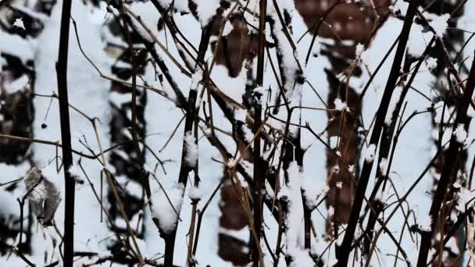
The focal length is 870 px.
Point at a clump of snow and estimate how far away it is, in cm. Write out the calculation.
Pixel: (294, 209)
Edges: (293, 257), (294, 161)
Size in pixels = sqrt((294 - 293)^2 + (257 - 161)^2) = 96 px
Real size: about 9.2 cm
Depth = focal length * real size / size in pixels = 870 * 9.2 / 96 = 83.4 cm
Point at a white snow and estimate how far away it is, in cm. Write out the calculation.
Pixel: (167, 208)
Edges: (162, 230), (176, 183)
Size in pixels = sqrt((176 - 162)^2 + (230 - 183)^2) = 49 px
Real size: about 4.6 cm
Depth = focal length * real size / size in pixels = 870 * 4.6 / 49 = 81.7 cm
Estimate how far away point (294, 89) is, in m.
0.849
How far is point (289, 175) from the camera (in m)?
0.860
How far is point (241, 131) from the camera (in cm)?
90.1
